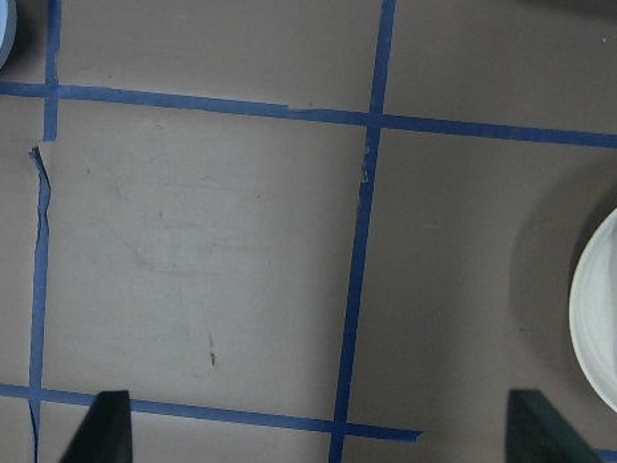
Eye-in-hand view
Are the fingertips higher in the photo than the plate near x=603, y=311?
No.
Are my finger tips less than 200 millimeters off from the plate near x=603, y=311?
No.
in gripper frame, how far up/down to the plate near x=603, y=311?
Down: 68 millimeters.
